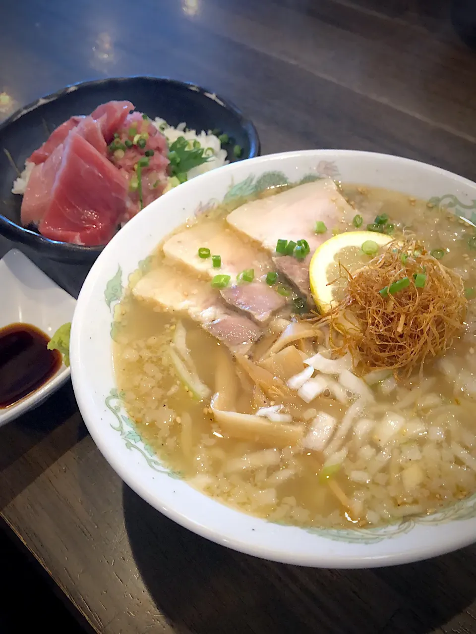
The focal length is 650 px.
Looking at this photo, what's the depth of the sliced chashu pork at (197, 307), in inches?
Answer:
~12 inches
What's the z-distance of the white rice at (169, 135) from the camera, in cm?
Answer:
~42 centimeters
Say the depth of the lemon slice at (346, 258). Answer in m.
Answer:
~0.30 meters
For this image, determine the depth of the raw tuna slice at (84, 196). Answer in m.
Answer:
~0.38 meters
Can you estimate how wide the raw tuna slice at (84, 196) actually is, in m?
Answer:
~0.04 meters
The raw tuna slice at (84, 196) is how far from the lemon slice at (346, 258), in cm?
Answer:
~17 centimeters
